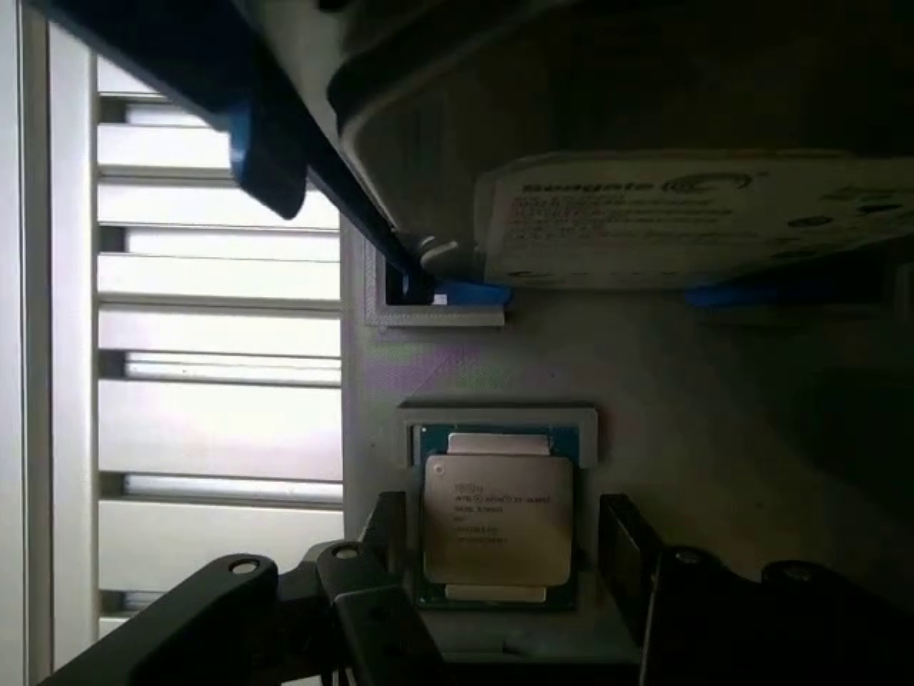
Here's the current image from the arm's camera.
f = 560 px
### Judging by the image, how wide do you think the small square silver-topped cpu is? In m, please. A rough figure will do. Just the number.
0.04

